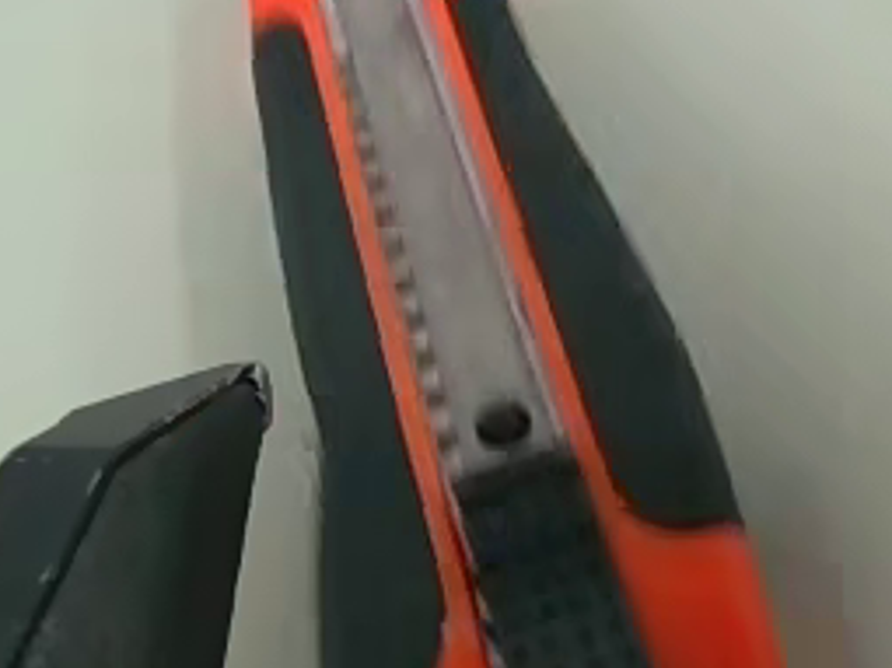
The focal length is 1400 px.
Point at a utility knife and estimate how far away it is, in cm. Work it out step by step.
Location: (498, 550)
Edges: (320, 510), (724, 467)
Apparent span = √((724 - 320)² + (510 - 467)²) = 406 px
Actual span ≈ 3.5 cm
Depth = focal length · actual span / apparent span = 1400 · 3.5 / 406 = 12.1 cm
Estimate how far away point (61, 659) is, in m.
0.07
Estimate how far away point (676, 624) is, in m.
0.11
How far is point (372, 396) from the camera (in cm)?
12.4
